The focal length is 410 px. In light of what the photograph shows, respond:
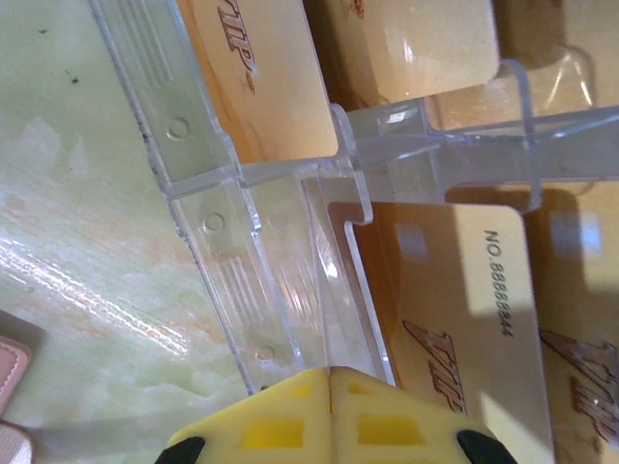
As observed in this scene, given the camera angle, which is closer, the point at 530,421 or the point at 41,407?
the point at 530,421

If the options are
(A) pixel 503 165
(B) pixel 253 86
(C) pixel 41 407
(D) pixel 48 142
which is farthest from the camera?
(C) pixel 41 407

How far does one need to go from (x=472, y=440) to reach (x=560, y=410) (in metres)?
0.055

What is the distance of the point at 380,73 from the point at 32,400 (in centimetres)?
18.5

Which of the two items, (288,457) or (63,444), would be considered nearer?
(288,457)

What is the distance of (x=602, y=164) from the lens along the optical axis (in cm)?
7.0

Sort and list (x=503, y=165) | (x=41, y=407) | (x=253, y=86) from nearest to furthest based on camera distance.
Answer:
1. (x=503, y=165)
2. (x=253, y=86)
3. (x=41, y=407)

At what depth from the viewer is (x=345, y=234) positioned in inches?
4.42

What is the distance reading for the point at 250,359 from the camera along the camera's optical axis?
17.9 centimetres

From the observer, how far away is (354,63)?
0.087 m

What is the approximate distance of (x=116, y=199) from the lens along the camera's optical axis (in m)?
0.153

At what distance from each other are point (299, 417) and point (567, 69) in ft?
0.247

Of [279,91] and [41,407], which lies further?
[41,407]

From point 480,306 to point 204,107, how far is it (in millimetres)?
113

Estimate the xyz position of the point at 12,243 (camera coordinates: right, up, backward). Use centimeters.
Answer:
(-10.9, -0.4, -15.2)

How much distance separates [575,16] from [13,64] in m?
0.159

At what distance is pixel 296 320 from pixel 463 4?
138 mm

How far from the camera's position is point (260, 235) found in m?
0.163

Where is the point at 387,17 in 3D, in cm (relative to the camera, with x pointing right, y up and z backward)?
(1.5, 4.0, -7.6)

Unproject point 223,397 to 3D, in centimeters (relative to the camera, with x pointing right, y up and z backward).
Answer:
(-3.8, -7.3, -18.2)

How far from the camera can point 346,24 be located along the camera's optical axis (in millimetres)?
84

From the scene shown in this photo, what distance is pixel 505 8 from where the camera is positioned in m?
0.070

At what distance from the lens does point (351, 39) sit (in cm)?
8.5
